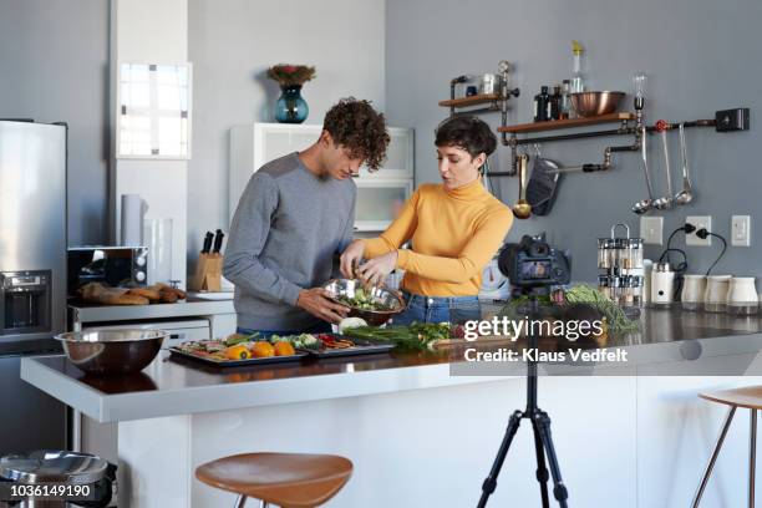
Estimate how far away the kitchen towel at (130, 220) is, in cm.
469.5
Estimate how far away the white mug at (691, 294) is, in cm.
372.1
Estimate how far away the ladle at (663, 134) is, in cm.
392.6
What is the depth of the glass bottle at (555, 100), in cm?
443.4
